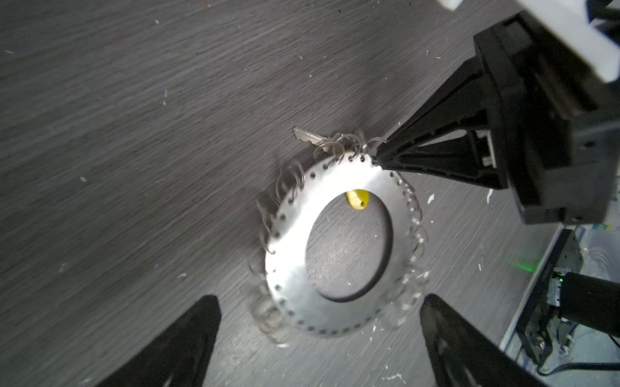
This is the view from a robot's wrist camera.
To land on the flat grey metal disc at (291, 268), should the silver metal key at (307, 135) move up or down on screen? down
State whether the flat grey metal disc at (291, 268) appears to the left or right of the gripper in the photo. left
